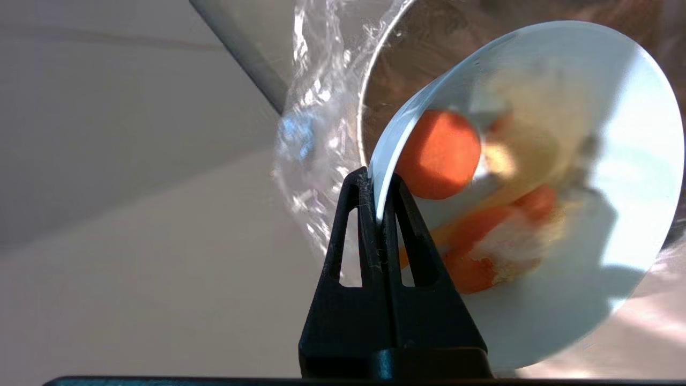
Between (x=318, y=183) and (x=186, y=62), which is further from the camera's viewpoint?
(x=186, y=62)

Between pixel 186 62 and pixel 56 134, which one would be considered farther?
pixel 186 62

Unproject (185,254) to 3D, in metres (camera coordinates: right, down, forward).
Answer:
(-0.137, 0.048, 0.300)

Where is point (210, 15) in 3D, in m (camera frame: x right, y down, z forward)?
(-0.250, -0.346, 0.649)

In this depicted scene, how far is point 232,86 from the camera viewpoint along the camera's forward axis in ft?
1.616

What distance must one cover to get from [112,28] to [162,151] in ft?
0.595

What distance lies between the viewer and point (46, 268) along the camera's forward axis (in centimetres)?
22.8

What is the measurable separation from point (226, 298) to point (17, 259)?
0.143 metres

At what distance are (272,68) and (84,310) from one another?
495 mm

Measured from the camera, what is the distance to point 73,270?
0.237 m

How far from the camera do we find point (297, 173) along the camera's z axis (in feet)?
0.822

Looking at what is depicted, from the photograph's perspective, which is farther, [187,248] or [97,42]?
[97,42]

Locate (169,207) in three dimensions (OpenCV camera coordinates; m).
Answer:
(-0.159, 0.008, 0.316)

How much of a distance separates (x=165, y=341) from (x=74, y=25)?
1.135ft

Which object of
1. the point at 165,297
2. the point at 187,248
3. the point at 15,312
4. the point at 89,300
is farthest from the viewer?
the point at 187,248

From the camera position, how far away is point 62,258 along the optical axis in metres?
0.237

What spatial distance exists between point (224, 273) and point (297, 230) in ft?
0.376

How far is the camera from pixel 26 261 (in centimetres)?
22.3

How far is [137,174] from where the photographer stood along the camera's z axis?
31.3 centimetres

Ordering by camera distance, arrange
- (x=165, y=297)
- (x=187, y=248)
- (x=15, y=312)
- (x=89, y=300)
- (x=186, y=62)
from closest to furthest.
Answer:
(x=15, y=312)
(x=89, y=300)
(x=165, y=297)
(x=187, y=248)
(x=186, y=62)

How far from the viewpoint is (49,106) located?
29.4 cm

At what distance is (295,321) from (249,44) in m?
0.507

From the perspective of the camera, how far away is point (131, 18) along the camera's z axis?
1.409ft
